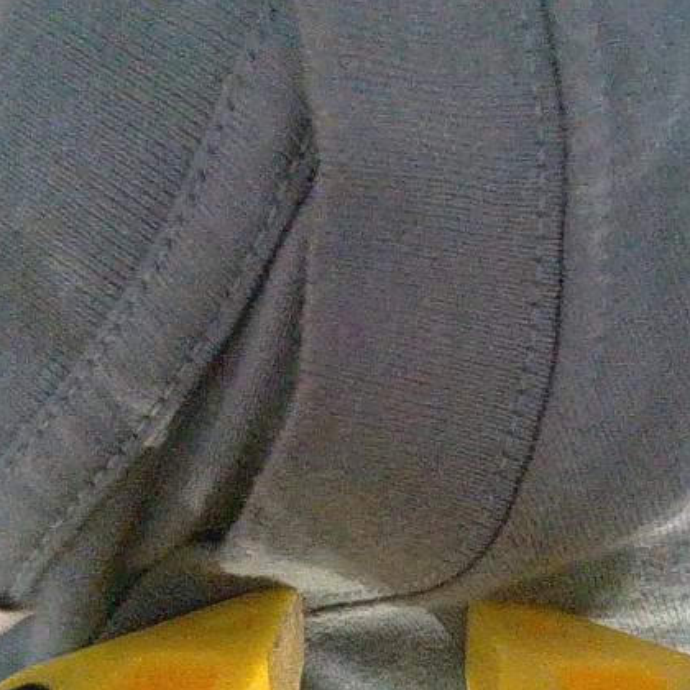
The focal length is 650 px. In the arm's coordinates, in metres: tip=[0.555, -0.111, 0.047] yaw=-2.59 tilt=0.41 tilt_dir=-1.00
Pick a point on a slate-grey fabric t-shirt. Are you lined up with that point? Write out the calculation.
Slate-grey fabric t-shirt: pixel (408, 308)
Where the gripper would land: (383, 620)
Error right in the picture: about 0.003 m
Error up in the picture: about 0.044 m
Picture right, in the arm's axes = (cos(yaw), sin(yaw)) = (cos(-2.59), sin(-2.59)) = (-0.852, -0.524)
Picture up, in the arm's axes = (-sin(yaw), cos(yaw)) = (0.524, -0.852)
Move = error right * picture right + error up * picture up = 0.003 * (-0.852, -0.524) + 0.044 * (0.524, -0.852) = (0.021, -0.039) m
New position = tip + move = (0.555, -0.111) + (0.021, -0.039) = (0.576, -0.150) m
Distance to move = sqrt(0.021^2 + (-0.039)^2) = 0.044 m
Lined up (within 0.02 m)? 0.044 >= 0.02, so no
